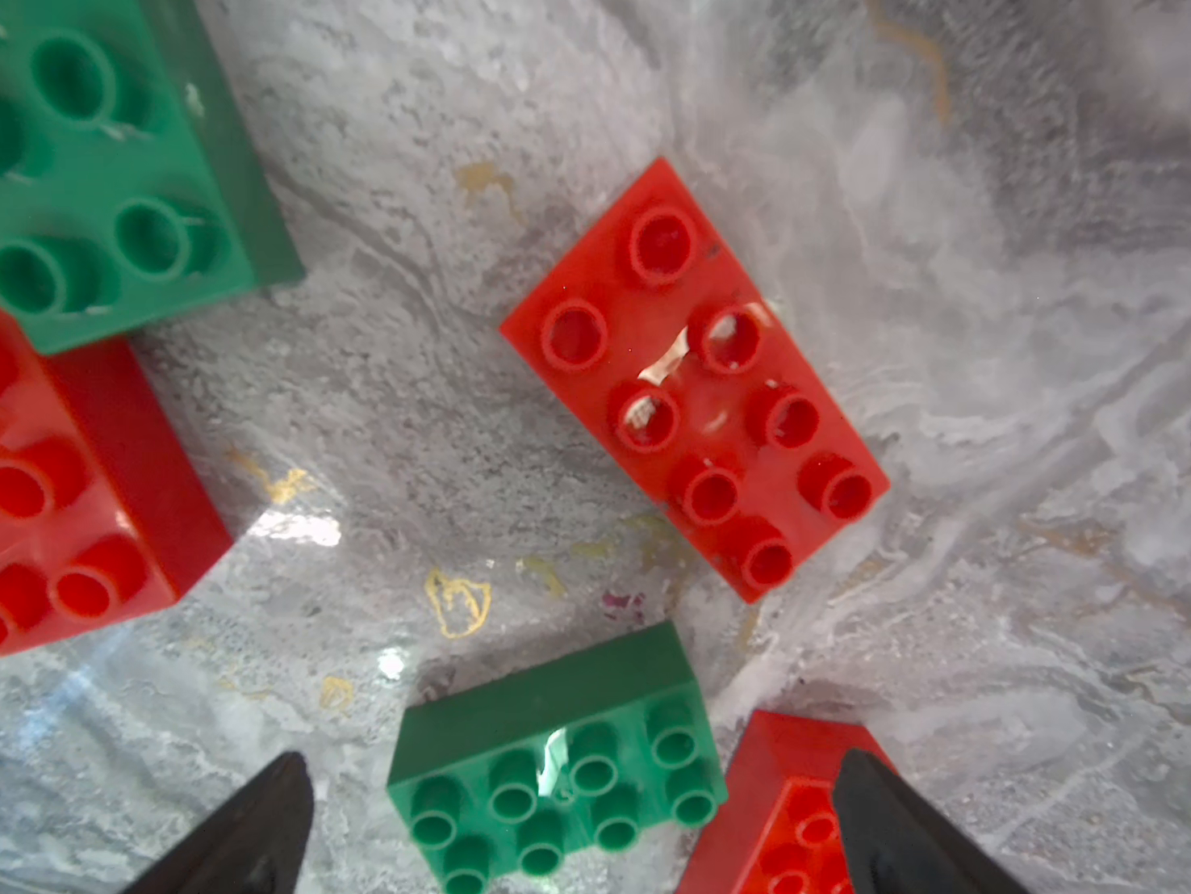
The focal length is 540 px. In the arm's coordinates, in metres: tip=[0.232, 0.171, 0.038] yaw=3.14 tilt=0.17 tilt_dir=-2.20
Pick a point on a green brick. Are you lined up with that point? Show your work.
Green brick: at (549, 788)
Going straight down, the gripper lands at: (566, 733)
Gap right in the image ≈ -0.004 m
Gap up in the image ≈ -0.013 m
Image right, in the arm's axes = (cos(yaw), sin(yaw)) = (cos(3.14), sin(3.14)) = (-1.000, 0.002)
Image up, in the arm's axes = (-sin(yaw), cos(yaw)) = (-0.002, -1.000)
Move = gap right × image right + gap up × image up = -0.004 × (-1.000, 0.002) + (-0.013) × (-0.002, -1.000) = (0.004, 0.013) m
Goal = tip + move = (0.232, 0.171) + (0.004, 0.013) = (0.236, 0.184) m
Length of the move = √(0.004² + 0.013²) = 0.014 m
Lined up (within 0.02 m)? 0.014 < 0.02, so yes
